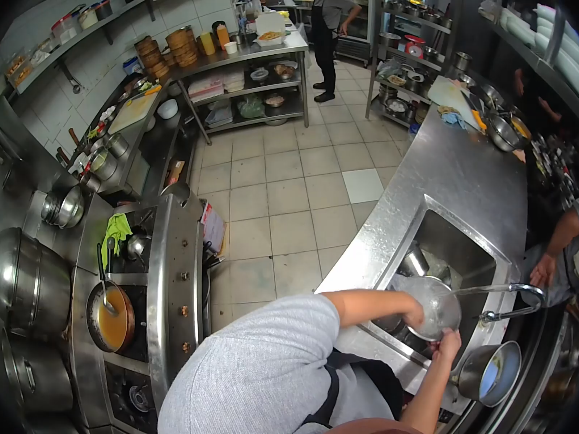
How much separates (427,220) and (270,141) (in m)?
1.543

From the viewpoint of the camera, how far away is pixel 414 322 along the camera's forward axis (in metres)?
0.454

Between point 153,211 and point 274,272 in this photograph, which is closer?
point 153,211

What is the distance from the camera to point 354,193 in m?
1.633

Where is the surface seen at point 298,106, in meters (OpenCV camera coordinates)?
(0.081, -1.013, 1.877)

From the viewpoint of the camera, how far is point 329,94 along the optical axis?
83.64 inches

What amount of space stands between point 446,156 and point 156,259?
1.203 metres

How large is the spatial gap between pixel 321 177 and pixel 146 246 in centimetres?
134.5

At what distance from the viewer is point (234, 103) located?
1899 mm

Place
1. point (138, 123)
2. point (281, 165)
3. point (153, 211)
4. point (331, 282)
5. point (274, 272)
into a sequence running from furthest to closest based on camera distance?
point (281, 165) → point (274, 272) → point (138, 123) → point (153, 211) → point (331, 282)

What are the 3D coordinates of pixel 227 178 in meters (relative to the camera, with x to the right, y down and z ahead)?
(-0.534, -0.331, 1.839)

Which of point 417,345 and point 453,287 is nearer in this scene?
point 417,345

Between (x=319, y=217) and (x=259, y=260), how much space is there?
511 millimetres

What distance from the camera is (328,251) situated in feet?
4.794

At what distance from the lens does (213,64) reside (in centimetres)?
144.2

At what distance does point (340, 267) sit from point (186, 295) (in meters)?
0.704

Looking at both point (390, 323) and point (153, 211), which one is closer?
point (390, 323)

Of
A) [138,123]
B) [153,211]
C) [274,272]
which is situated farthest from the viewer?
[274,272]

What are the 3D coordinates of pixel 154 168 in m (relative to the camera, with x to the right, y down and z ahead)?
(-0.948, -0.343, 1.335)

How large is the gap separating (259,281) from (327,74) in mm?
2129

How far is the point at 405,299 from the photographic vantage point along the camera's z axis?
0.438m

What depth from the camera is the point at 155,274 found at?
725mm

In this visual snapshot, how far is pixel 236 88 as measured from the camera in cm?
156.6
